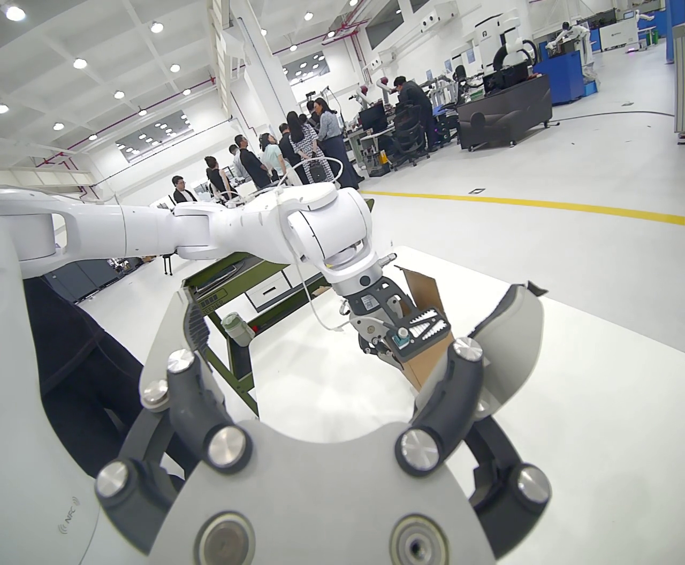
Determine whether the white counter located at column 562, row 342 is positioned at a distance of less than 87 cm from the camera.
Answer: Yes.
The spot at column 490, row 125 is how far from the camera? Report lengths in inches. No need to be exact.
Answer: 131 in.
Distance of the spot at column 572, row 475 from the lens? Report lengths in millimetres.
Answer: 264 mm.
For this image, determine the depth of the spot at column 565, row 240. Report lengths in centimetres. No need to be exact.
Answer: 144 cm.
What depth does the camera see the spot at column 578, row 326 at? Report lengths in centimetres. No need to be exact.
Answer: 39 cm.
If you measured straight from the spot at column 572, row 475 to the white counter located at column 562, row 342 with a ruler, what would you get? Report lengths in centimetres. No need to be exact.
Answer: 20 cm.
